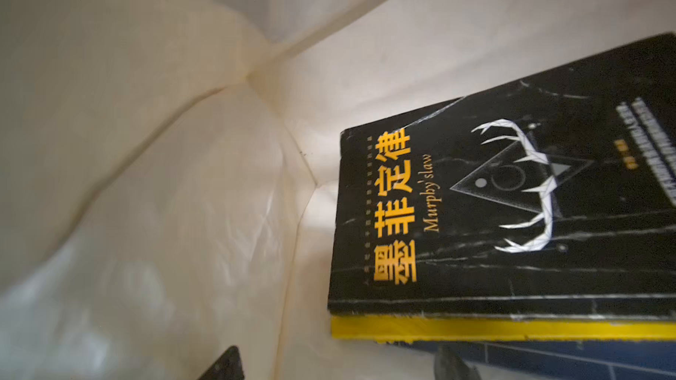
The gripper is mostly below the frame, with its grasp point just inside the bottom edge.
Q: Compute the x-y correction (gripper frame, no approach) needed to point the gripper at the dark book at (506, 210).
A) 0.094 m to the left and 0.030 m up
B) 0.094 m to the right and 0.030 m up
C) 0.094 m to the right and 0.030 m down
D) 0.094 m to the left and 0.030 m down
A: B
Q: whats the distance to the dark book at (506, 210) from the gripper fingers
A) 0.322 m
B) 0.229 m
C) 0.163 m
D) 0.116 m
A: D
